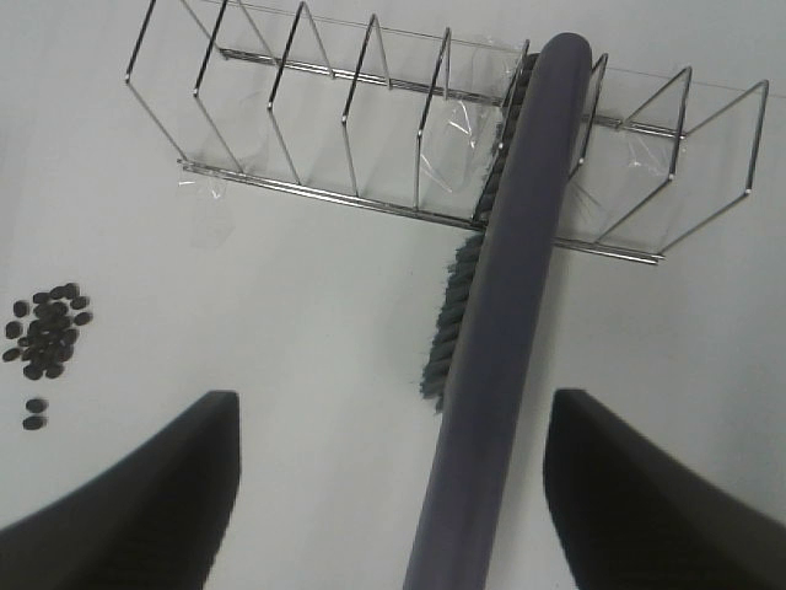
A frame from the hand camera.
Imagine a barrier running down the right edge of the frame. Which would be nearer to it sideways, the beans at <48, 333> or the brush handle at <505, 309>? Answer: The brush handle.
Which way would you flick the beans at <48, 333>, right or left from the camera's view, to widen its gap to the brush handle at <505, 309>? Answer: Left.
